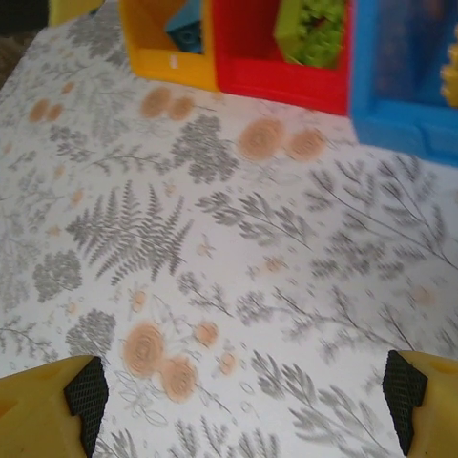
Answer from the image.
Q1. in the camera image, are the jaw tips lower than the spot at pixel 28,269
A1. Yes.

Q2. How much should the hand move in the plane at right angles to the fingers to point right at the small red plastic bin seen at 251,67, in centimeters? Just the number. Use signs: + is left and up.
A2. (-0.9, 6.3)

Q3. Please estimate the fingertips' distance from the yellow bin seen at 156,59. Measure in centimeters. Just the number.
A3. 33.4

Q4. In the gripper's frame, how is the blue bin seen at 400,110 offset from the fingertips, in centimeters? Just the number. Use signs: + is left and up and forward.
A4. (-8.8, 4.5, 14.2)

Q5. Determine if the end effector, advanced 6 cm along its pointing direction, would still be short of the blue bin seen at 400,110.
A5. Yes.

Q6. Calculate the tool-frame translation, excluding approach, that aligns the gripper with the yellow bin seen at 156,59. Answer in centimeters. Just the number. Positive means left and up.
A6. (7.9, 6.8)

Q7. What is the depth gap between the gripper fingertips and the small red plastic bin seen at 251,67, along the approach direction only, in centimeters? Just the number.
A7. 24.3

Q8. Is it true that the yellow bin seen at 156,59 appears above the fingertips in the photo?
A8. Yes.

